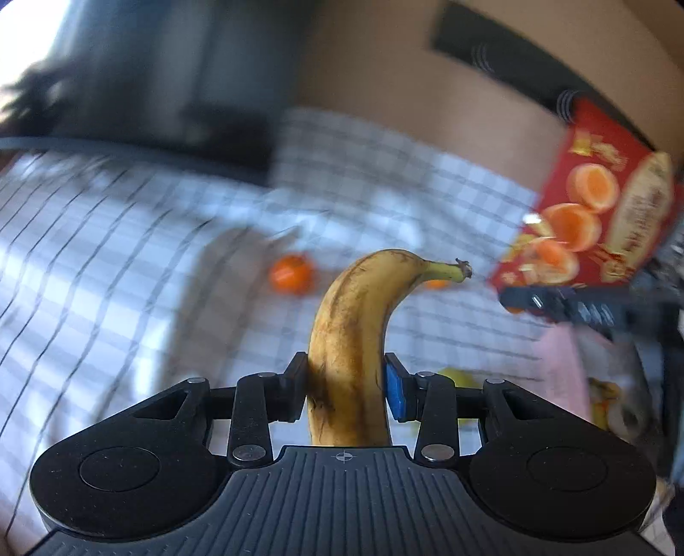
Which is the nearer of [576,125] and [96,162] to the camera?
[576,125]

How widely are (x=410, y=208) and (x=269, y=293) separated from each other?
0.224m

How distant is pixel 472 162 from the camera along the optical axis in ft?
1.414

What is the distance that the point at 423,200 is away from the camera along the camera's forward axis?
44.0 cm

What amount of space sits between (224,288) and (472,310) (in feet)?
1.056

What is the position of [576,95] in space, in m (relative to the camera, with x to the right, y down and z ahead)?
(0.340, -0.273, 0.310)

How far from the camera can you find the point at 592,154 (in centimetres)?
31.7

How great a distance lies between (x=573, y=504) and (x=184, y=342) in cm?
27.3

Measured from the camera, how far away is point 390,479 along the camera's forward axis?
0.177 feet

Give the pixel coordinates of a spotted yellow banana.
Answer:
(355, 338)

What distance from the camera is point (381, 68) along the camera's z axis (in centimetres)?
35.8

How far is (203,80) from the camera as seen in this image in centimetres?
25.8

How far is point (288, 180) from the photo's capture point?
411 millimetres

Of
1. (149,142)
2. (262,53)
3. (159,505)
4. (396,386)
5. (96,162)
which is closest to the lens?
(159,505)

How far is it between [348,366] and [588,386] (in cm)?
47.3

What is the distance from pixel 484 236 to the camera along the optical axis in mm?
497

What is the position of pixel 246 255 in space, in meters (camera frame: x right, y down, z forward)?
(-0.104, -0.030, 0.335)

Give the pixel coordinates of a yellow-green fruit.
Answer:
[460,383]

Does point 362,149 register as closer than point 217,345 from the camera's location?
No
